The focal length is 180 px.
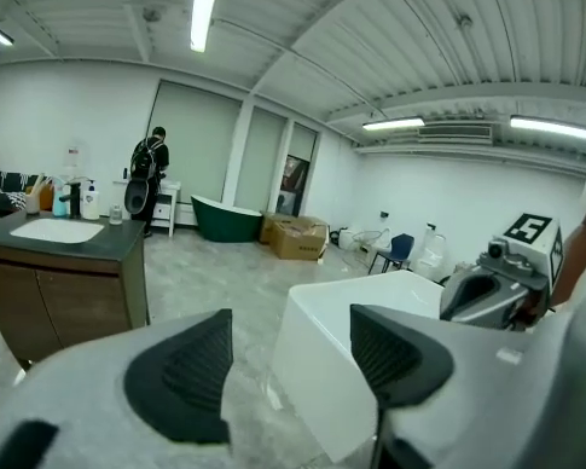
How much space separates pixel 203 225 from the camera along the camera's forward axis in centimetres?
274.4

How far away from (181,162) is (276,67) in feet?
7.355

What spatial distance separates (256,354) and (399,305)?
1.016 meters

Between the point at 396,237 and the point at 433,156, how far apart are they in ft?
6.268

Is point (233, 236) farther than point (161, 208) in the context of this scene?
Yes

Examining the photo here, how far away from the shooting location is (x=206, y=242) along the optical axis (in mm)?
2747

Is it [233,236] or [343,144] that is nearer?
[233,236]

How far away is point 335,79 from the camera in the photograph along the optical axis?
1.886 meters

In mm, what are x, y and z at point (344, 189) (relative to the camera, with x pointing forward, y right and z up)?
(4590, 1365, 1176)

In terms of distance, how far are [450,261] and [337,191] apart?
9.651ft

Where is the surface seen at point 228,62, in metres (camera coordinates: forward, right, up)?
(2.086, -1.005, 2.722)

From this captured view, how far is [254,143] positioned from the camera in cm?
333.5

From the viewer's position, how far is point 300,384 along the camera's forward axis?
79.1 centimetres

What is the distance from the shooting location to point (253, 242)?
10.869 feet

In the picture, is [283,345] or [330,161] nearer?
[283,345]

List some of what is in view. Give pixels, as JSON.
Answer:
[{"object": "counter", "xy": [76, 249]}, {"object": "bottle", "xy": [90, 202]}]

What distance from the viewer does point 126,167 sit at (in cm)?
225.2

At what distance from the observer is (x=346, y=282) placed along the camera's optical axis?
1.217 m
